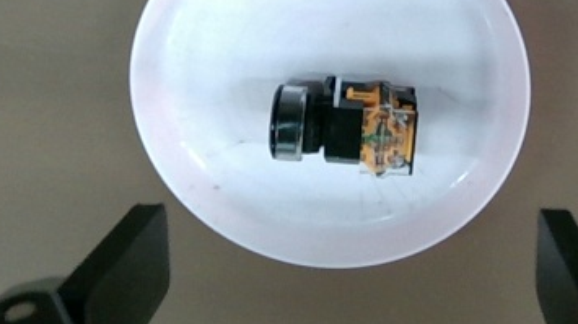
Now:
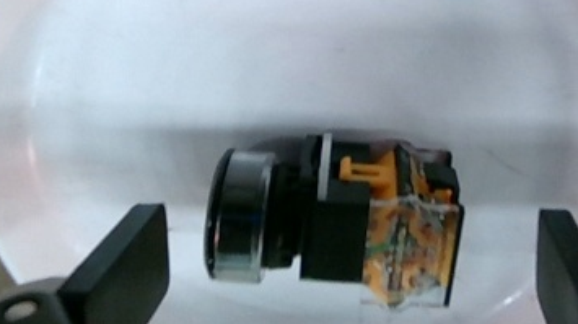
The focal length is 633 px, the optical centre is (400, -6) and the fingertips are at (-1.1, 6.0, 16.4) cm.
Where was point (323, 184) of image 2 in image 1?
[336, 100]
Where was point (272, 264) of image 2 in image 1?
[308, 149]
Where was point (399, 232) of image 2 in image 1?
[381, 127]
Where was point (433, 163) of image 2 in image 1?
[403, 92]
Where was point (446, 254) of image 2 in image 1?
[409, 141]
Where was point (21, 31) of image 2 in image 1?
[162, 18]
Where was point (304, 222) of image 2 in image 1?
[326, 122]
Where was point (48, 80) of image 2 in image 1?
[173, 46]
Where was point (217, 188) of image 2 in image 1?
[275, 104]
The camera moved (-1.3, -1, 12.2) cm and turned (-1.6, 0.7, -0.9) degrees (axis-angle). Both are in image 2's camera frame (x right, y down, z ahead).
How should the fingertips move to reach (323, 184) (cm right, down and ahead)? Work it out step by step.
Match in image 1: (336, 100)
Lens distortion: small
With the camera's turn undone = (336, 100) rotated by (1.6, -0.7, 0.9) degrees = (327, 81)
Shift in y = 81 − 184 = -103 px
Pixels from centre = 81 − (-6) = 87 px
Depth = (focal length × move down − pixels from centre × move ahead) ÷ shift = (633 × (-1) − 87 × 12.2) ÷ (-103) = (-633 − 1061.4) ÷ (-103) = -1694.4 ÷ (-103) = 16.5 cm
Right of the camera = (x − centre x) × depth ÷ focal length = (323 − 400) × 16.5 ÷ 633 = -2.0 cm
Down from the camera = (y − centre y) × depth ÷ focal length = (184 − (-6)) × 16.5 ÷ 633 = 5.0 cm
From the fingertips = (right, down, depth) − fingertips = (-2.0, 5.0, 16.5) − (-1.1, 6.0, 16.4) = (-0.9, -1.0, 0.1) cm
Is that point where the fingertips would close? maybe
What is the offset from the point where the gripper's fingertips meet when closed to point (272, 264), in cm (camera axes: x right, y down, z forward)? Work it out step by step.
Match in image 1: (308, 149)
Lens distortion: small
With the camera's turn undone = (308, 149) rotated by (1.6, -0.7, 0.9) degrees = (298, 129)
Shift in y = 129 − 264 = -135 px
Pixels from centre = 129 − (-6) = 135 px
Depth = (focal length × move down − pixels from centre × move ahead) ÷ shift = (633 × (-1) − 135 × 12.2) ÷ (-135) = (-633 − 1647) ÷ (-135) = -2280 ÷ (-135) = 16.9 cm
Right of the camera = (x − centre x) × depth ÷ focal length = (272 − 400) × 16.9 ÷ 633 = -3.4 cm
Down from the camera = (y − centre y) × depth ÷ focal length = (264 − (-6)) × 16.9 ÷ 633 = 7.2 cm
From the fingertips = (right, down, depth) − fingertips = (-3.4, 7.2, 16.9) − (-1.1, 6.0, 16.4) = (-2.3, 1.2, 0.5) cm
Is that point where the fingertips would close? maybe
